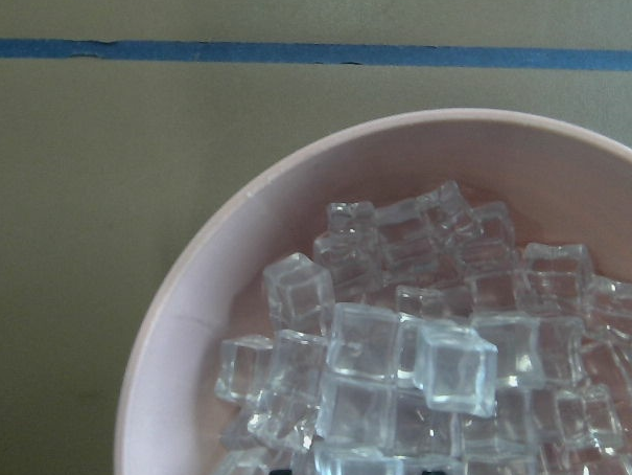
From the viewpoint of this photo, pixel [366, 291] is 0.196m away.
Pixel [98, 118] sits 0.242m from the camera.
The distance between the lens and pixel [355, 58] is 0.240m.
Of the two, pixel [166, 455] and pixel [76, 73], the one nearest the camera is pixel [166, 455].
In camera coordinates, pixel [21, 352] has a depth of 0.239m.
